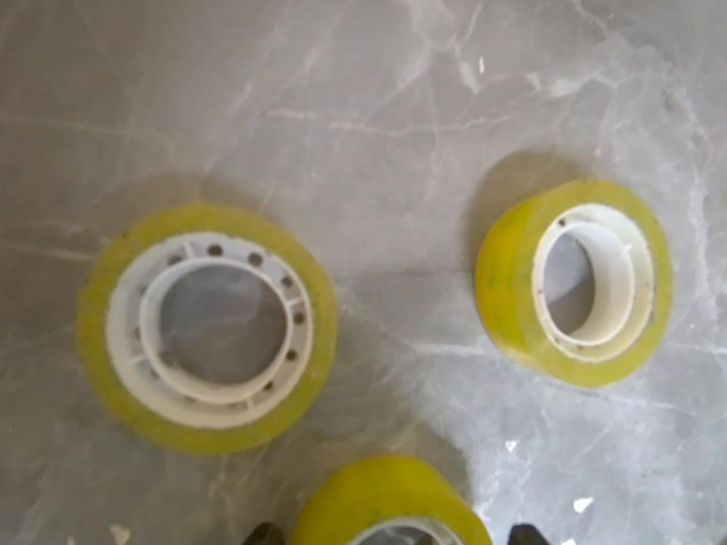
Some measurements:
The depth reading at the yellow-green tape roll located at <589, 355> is 9.9cm.
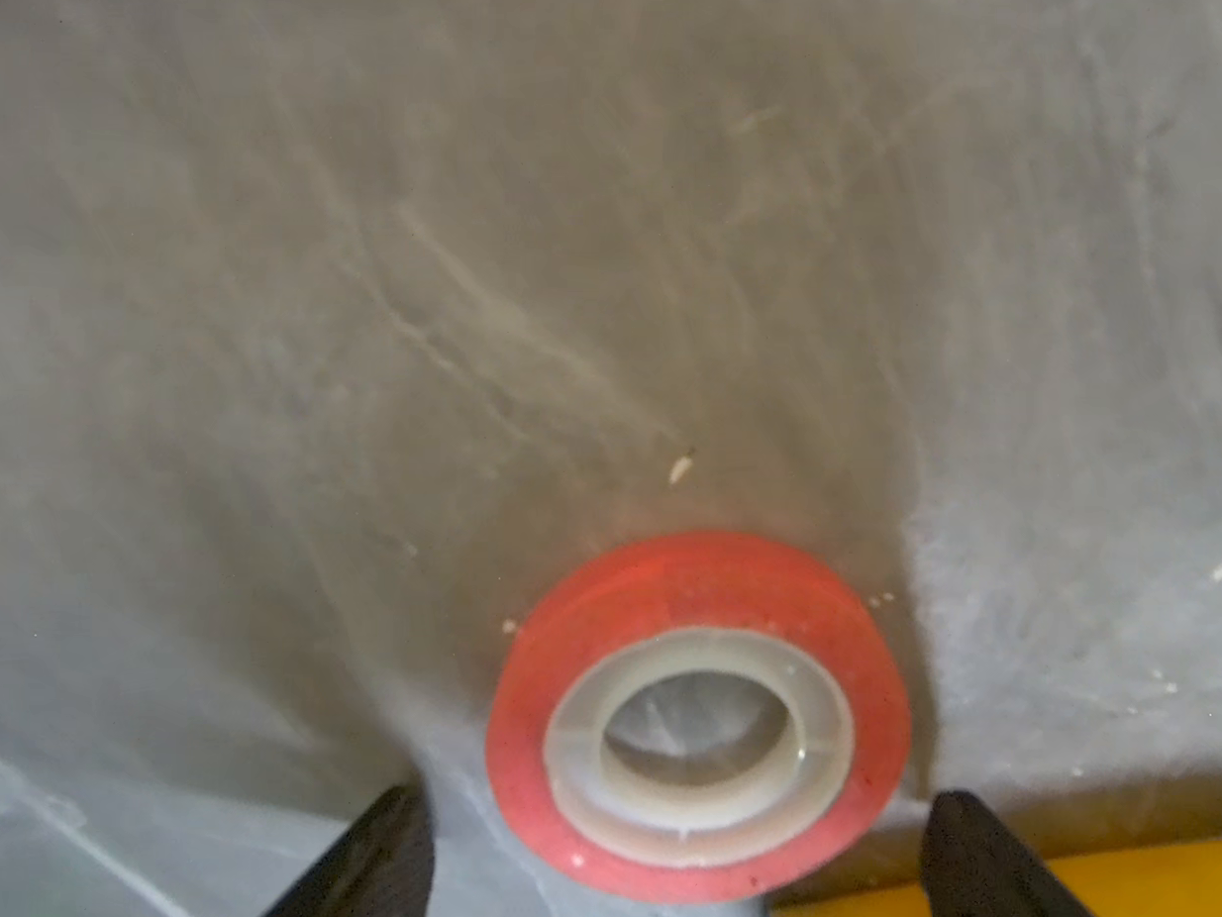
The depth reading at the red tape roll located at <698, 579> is 7.9cm.
